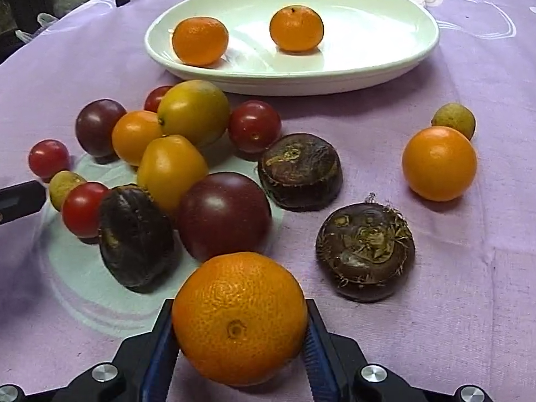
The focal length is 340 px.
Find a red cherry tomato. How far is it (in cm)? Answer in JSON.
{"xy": [49, 158], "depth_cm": 20.6}
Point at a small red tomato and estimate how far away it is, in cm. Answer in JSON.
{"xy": [79, 211], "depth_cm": 16.2}
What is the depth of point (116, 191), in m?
0.136
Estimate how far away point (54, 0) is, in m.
1.256
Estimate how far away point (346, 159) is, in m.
0.177
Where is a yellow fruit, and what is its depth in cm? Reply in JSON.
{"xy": [194, 110], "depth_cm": 16.5}
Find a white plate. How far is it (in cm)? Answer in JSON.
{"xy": [379, 35], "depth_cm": 25.9}
